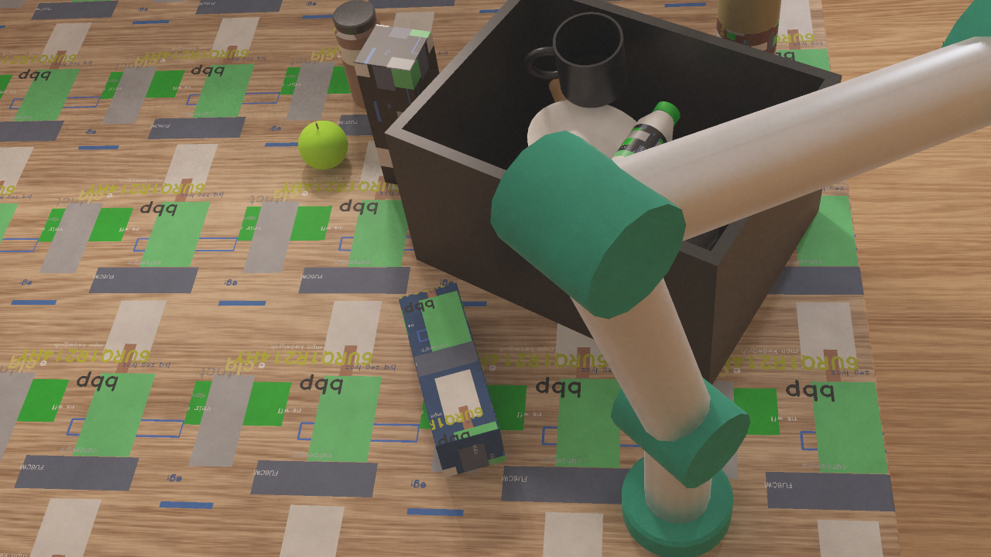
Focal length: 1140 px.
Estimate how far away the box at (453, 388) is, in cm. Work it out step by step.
Physical size ≈ 21.3 cm
Edges: (428, 290), (475, 469)
Apparent size = √((475 - 428)² + (469 - 290)²) = 185 px
Distance = focal length · physical size / apparent size = 1140 · 21.3 / 185 = 131.3 cm
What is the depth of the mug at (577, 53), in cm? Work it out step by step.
Physical size ≈ 10.5 cm
Edges: (556, 29), (618, 97)
Apparent size = √((618 - 556)² + (97 - 29)²) = 92 px
Distance = focal length · physical size / apparent size = 1140 · 10.5 / 92 = 130.1 cm
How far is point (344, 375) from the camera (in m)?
1.320
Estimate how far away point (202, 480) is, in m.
1.253
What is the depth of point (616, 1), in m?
1.690
